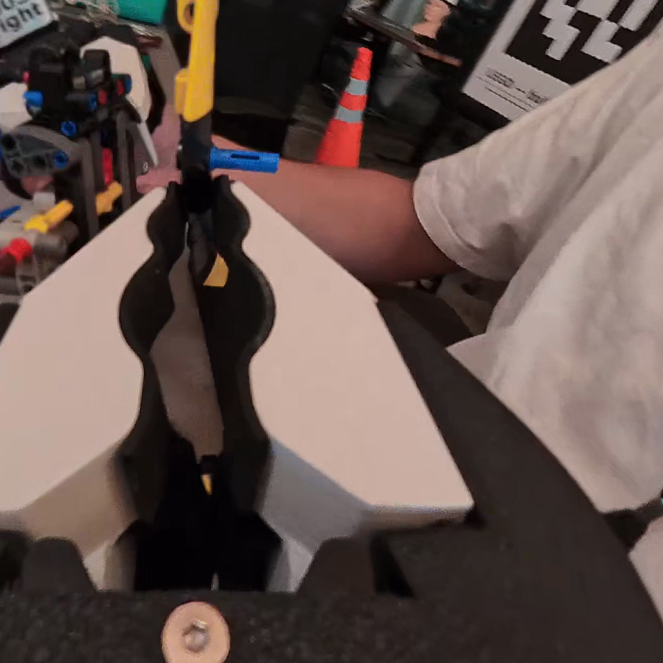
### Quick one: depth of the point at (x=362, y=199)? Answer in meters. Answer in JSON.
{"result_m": 0.477}

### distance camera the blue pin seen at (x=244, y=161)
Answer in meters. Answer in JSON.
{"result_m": 0.147}

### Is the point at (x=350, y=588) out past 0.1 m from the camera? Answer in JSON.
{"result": false}

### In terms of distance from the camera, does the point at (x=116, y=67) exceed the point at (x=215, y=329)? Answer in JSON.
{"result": false}

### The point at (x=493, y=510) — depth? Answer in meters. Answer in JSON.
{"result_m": 0.074}

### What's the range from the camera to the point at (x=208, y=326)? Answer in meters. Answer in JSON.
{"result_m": 0.427}

